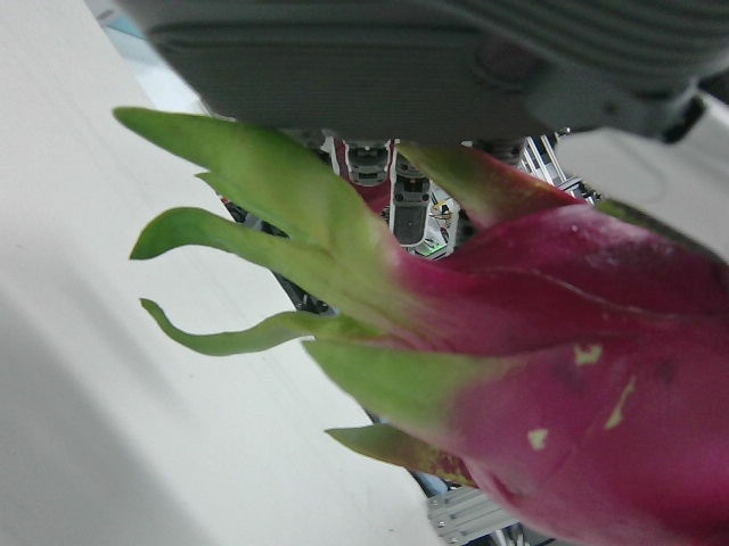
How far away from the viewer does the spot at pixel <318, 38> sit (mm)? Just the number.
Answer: 76
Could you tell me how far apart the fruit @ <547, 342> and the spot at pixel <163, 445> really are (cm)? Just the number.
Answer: 28.3
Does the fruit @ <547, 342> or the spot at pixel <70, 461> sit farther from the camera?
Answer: spot at pixel <70, 461>
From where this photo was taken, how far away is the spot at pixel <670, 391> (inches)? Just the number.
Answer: 3.5
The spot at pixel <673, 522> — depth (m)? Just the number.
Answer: 0.090
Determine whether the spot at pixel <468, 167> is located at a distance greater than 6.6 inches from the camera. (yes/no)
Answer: no
